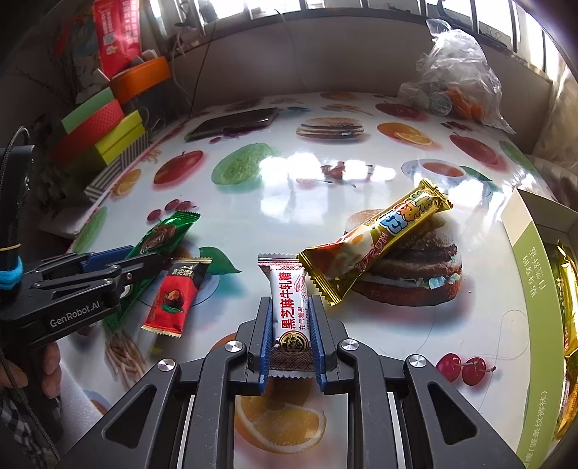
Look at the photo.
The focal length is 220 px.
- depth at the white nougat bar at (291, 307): 11.0cm
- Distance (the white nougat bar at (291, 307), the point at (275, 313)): 0.9cm
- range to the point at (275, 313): 10.8cm
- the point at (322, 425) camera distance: 8.7cm
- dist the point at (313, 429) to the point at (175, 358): 9.7cm
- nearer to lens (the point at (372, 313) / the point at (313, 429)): the point at (313, 429)
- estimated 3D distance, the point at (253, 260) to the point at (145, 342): 10.7cm
